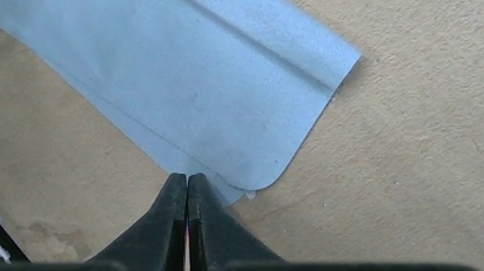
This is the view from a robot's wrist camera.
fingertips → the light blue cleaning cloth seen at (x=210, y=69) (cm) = 4
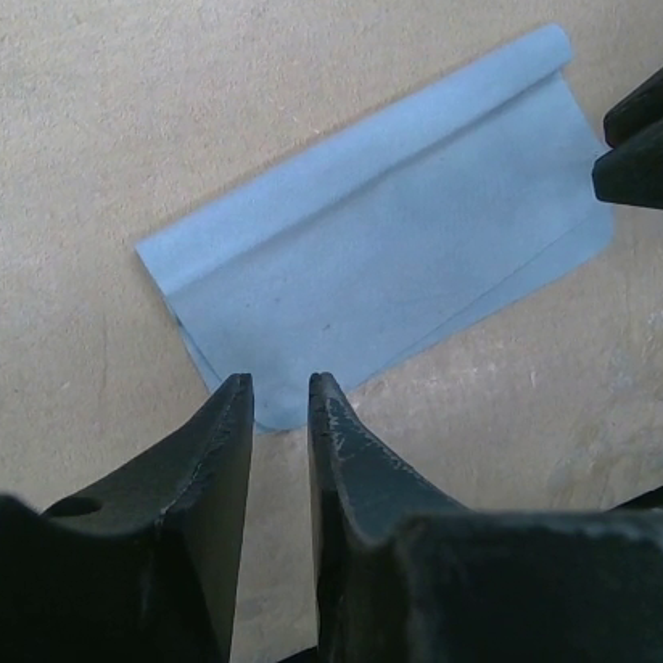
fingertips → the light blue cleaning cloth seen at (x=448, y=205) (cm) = 8
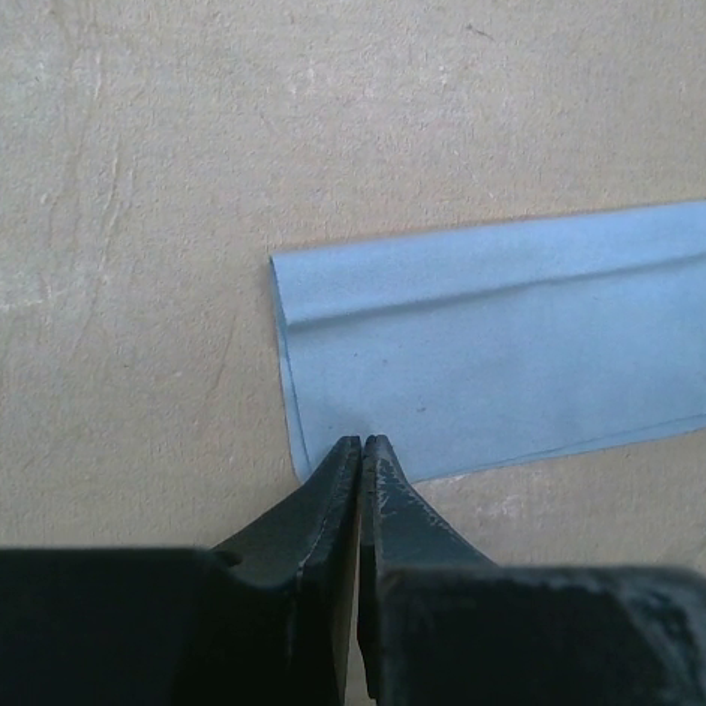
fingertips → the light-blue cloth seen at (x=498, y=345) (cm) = 5
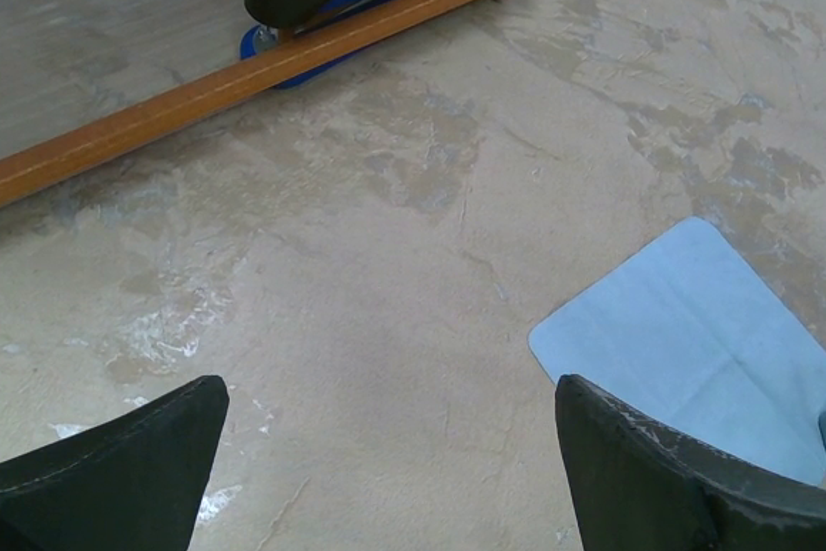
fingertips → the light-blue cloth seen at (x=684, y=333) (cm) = 19
